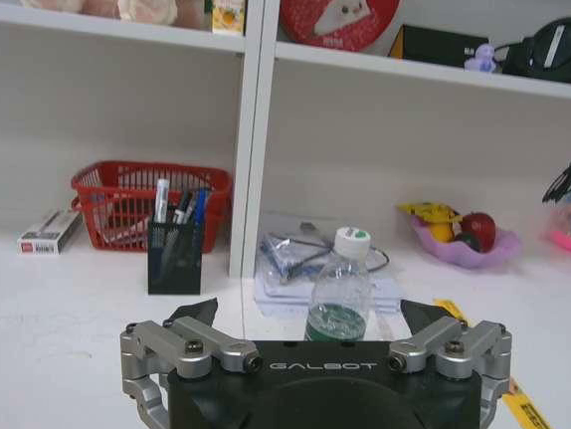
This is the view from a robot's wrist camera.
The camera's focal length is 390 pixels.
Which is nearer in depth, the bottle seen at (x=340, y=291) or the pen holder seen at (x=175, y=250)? Going with the bottle.
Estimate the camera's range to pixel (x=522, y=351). That's 0.515 m.
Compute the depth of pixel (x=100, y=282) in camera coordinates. I'd estimate 0.562 m.
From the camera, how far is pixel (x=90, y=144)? Approximately 0.744 m.
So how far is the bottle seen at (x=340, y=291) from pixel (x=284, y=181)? About 0.491 m.
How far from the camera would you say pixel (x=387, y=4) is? Looks like 0.652 m.
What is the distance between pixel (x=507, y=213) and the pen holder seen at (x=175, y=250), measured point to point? Around 0.796 m, point to point.
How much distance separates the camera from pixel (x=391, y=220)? Its depth is about 0.889 m.
